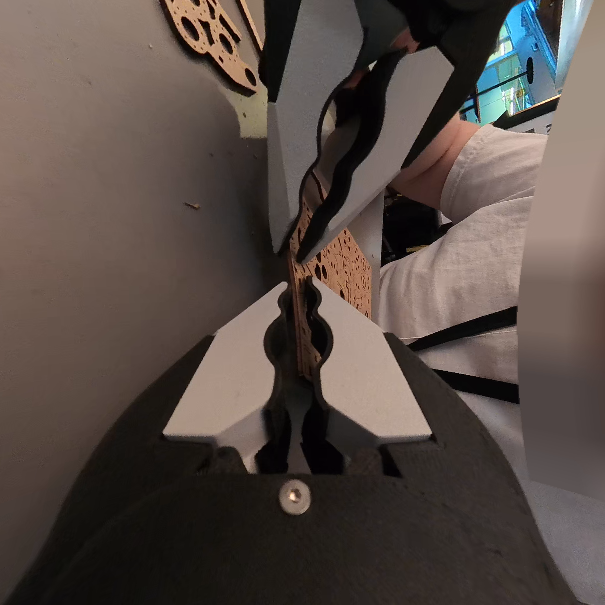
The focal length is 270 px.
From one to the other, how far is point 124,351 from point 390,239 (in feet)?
6.105

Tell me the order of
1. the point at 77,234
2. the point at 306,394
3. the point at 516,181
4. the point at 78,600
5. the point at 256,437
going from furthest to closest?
the point at 516,181, the point at 306,394, the point at 77,234, the point at 256,437, the point at 78,600

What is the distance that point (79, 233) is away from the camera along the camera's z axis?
9.1 cm

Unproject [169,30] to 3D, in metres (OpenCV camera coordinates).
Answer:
(-0.063, -0.128, 0.132)

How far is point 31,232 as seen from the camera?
3.21 inches

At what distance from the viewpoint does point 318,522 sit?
0.152 feet

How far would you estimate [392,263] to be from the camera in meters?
0.402

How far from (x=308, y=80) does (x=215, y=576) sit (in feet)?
0.463

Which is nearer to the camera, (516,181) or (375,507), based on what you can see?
(375,507)

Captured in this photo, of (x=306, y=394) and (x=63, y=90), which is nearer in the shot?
(x=63, y=90)

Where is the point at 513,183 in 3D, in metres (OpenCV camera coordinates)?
(0.230, -0.129, 0.300)

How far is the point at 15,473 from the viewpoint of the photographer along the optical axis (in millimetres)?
72

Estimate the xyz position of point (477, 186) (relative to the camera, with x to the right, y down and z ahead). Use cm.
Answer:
(20.5, -13.6, 32.4)

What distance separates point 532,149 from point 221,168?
0.336 metres

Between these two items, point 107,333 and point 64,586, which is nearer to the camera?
point 64,586

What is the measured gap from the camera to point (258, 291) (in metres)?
0.160

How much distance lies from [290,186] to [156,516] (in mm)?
117

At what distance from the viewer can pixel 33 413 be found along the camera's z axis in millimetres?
76

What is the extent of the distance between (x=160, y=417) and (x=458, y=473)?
0.226 feet

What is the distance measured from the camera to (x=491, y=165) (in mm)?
310

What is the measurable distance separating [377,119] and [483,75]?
272.04 inches

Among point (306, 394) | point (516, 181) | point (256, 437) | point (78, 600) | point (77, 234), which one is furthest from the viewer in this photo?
point (516, 181)

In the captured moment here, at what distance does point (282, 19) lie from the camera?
0.095 m
